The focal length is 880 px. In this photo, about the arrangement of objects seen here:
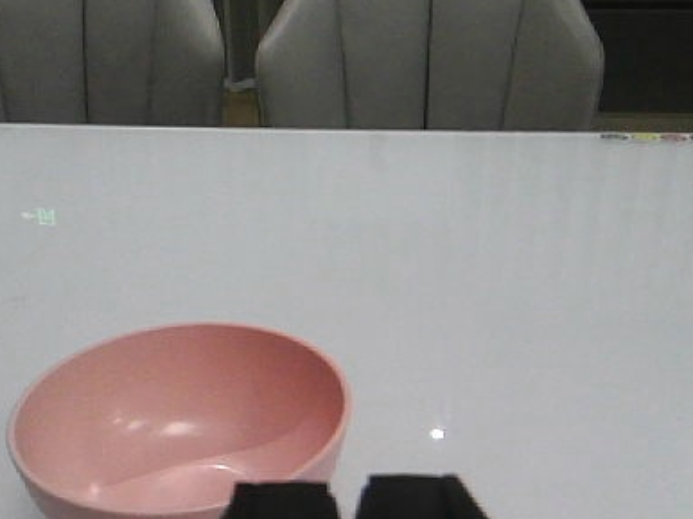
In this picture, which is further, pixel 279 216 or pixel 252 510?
pixel 279 216

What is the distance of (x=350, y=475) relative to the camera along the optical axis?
15.59 inches

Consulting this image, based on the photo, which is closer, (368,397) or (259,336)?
(259,336)

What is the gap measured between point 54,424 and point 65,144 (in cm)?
55.6

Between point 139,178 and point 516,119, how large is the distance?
65.9 cm

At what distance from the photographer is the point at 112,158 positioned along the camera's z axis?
0.828m

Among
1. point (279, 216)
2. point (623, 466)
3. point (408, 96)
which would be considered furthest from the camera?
point (408, 96)

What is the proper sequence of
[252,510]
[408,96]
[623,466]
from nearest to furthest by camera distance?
[252,510]
[623,466]
[408,96]

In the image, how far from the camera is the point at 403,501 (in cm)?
10.3

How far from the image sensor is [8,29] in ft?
4.452

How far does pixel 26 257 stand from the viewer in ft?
2.037

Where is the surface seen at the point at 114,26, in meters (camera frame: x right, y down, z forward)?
(-0.353, -0.353, 1.360)

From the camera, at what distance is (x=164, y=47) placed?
1.317 metres

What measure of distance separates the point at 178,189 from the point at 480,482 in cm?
44.4

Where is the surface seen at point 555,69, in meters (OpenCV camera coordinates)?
(0.280, -0.255, 1.213)

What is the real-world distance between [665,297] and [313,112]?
2.577 ft

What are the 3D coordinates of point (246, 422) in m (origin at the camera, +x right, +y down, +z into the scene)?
(-0.046, 0.075, 0.401)

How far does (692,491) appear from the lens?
1.283ft

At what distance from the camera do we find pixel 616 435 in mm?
429

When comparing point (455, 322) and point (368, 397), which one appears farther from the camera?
point (455, 322)

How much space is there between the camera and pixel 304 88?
125.7 cm

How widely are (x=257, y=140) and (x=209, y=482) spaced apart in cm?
54.7

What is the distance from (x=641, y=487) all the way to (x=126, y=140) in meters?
0.641
